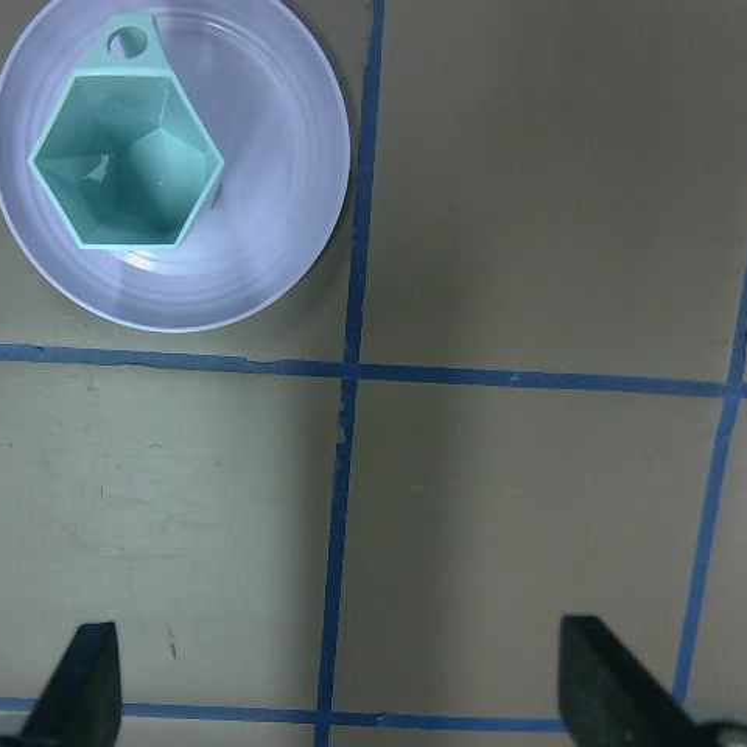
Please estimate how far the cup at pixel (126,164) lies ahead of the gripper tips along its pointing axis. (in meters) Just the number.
0.282
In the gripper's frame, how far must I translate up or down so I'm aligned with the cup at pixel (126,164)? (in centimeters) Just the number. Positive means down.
-15.1
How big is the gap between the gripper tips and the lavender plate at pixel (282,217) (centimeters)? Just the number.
30.9
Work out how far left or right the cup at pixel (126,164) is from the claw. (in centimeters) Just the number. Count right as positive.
-10.3
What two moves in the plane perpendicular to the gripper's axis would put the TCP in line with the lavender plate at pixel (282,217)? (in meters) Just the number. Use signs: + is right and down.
[-0.012, -0.121]
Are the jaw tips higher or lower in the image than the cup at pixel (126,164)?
lower
